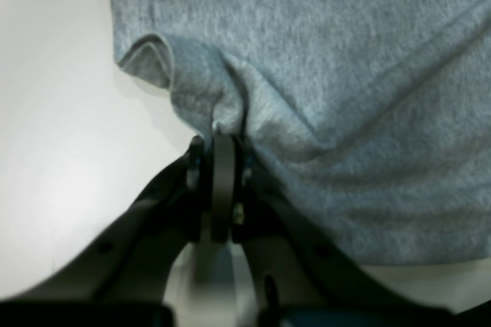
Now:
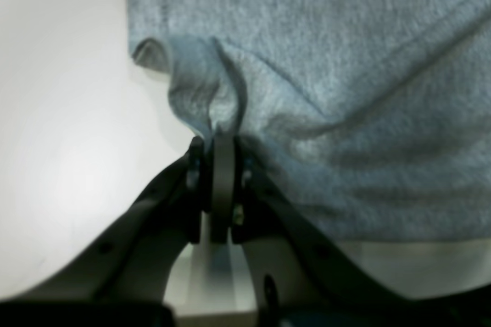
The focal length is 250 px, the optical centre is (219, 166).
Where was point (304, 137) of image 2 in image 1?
[297, 159]
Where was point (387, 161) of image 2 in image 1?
[376, 181]
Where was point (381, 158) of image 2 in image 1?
[370, 178]
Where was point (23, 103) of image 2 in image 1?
[6, 115]
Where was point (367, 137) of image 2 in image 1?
[356, 157]
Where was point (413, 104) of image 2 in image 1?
[401, 125]
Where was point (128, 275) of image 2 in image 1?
on the gripper
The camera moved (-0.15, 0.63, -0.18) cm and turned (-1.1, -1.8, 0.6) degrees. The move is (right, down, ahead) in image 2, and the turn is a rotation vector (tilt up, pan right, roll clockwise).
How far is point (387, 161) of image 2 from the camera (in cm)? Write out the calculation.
In image 1: (376, 181)
Lens distortion: small
Corrected for the turn = (376, 181) rotated by (1.1, 1.8, -0.6) degrees = (387, 175)
Disparity in y = 175 - 161 = 14 px
Pixels from centre = 175 - 166 = 9 px
Depth = (focal length * move down - pixels from centre * move ahead) / disparity = (250 * 0.63 - 9 * (-0.18)) / 14 = (157.5 - (-1.62)) / 14 = 159.12 / 14 = 11.4 cm
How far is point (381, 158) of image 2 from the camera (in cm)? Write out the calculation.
In image 1: (370, 178)
Lens distortion: small
Corrected for the turn = (370, 178) rotated by (1.1, 1.8, -0.6) degrees = (381, 172)
Disparity in y = 172 - 158 = 14 px
Pixels from centre = 172 - 166 = 6 px
Depth = (focal length * move down - pixels from centre * move ahead) / disparity = (250 * 0.63 - 6 * (-0.18)) / 14 = (157.5 - (-1.08)) / 14 = 158.58 / 14 = 11.3 cm
